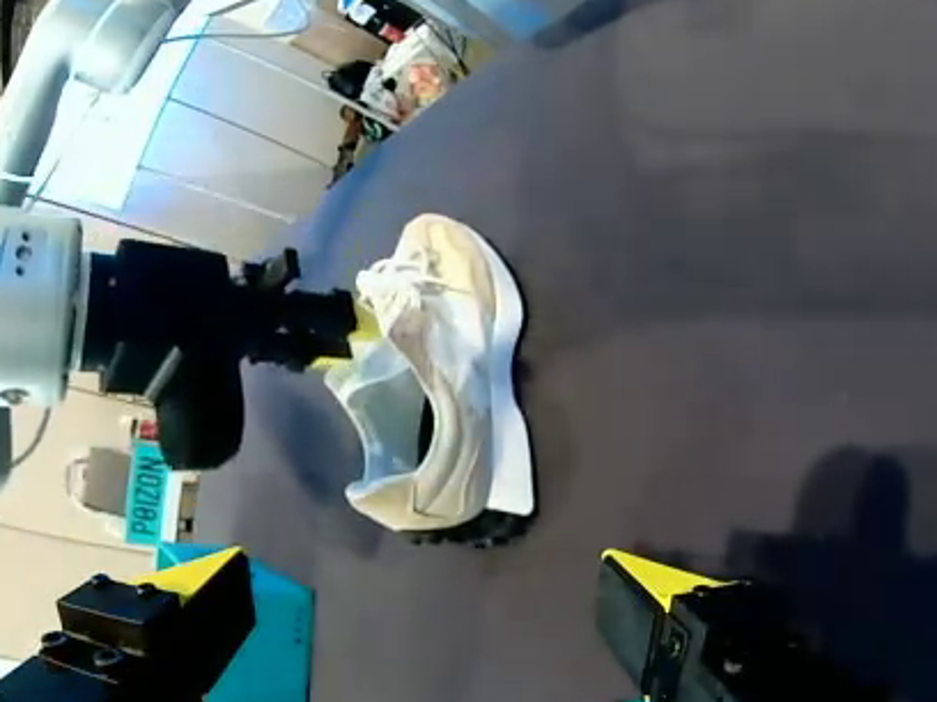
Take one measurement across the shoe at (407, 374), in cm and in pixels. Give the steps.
Physical size ≈ 13.9 cm
Endpoints: (324, 379), (510, 368)
Apparent size = √((510 − 324)² + (379 − 368)²) = 186 px
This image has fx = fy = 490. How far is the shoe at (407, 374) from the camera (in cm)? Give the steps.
Distance from the camera = focal length × physical size / apparent size = 490 × 13.9 / 186 = 36.6 cm
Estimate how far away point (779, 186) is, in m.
0.228
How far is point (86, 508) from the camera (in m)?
1.562
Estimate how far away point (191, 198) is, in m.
2.129
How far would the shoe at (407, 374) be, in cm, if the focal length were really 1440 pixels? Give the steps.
Distance from the camera = focal length × physical size / apparent size = 1440 × 13.9 / 186 = 107.6 cm
